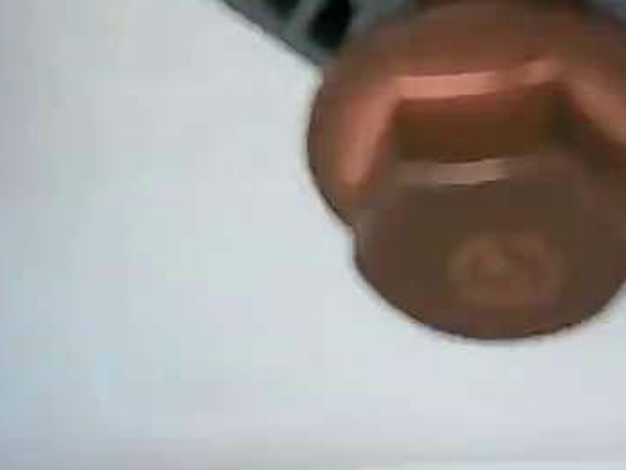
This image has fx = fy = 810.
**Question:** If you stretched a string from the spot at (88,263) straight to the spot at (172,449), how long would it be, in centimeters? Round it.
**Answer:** 8

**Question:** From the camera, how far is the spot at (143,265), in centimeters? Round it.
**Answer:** 33

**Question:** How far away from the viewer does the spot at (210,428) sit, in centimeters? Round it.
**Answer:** 32

